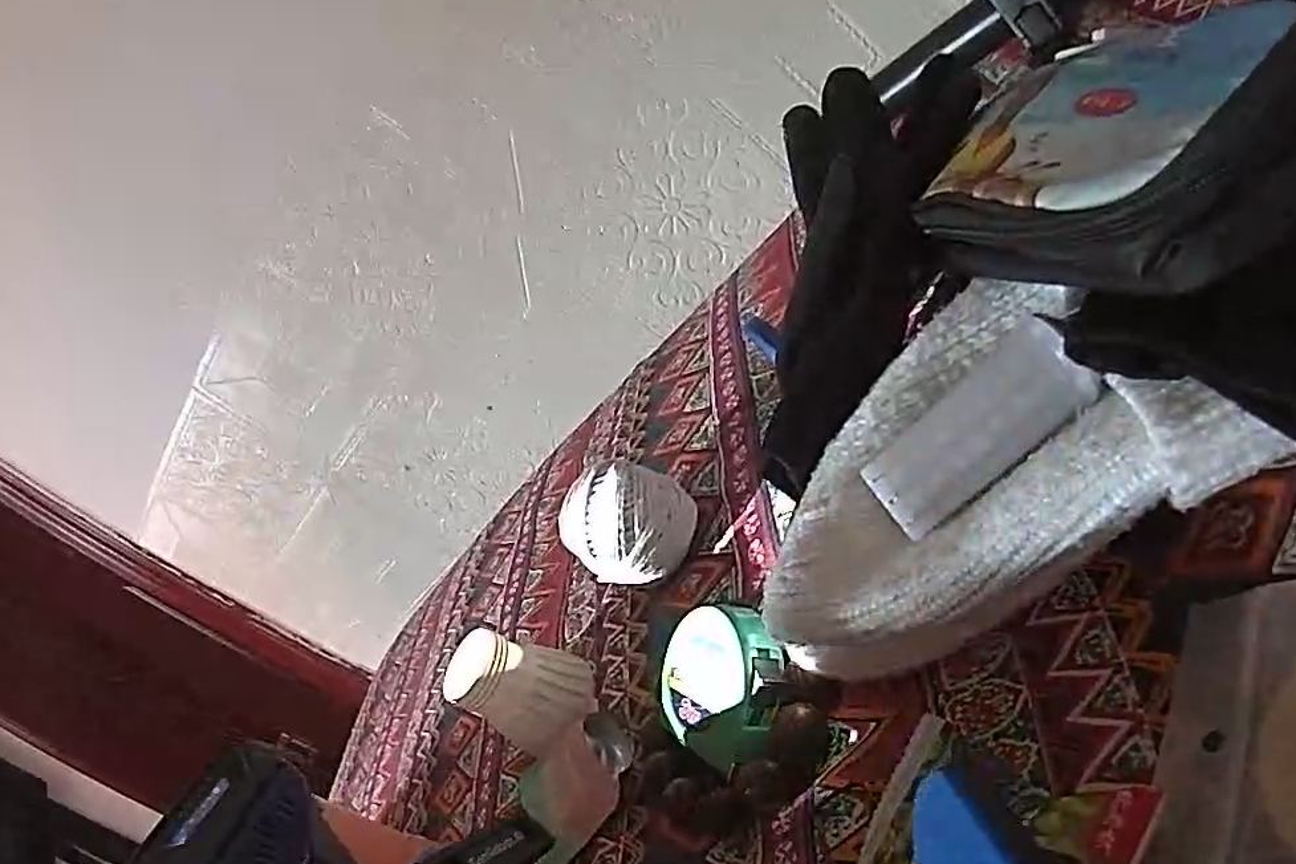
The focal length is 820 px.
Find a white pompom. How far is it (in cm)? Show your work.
Location: (625, 523)
Opposite edges: (564, 500), (686, 549)
Span in the image = sqrt((686 - 564)^2 + (549 - 500)^2) = 131 px
True span ≈ 6.3 cm
Distance from the camera = focal length * true span / span in the image = 820 * 6.3 / 131 = 39.4 cm
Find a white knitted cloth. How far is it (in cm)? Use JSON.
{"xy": [861, 601], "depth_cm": 21.8}
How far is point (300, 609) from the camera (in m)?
1.005
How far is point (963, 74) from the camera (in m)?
0.274
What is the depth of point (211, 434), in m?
0.812
